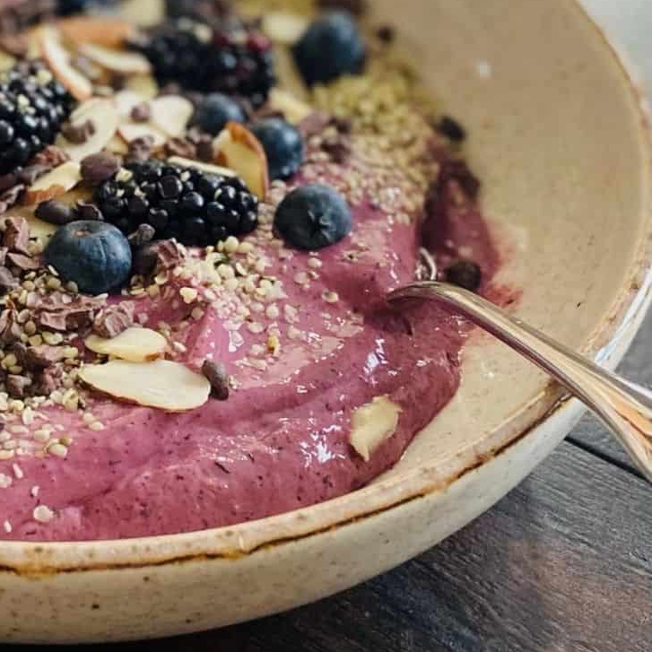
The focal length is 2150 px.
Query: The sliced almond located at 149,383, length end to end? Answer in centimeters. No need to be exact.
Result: 2 centimetres.
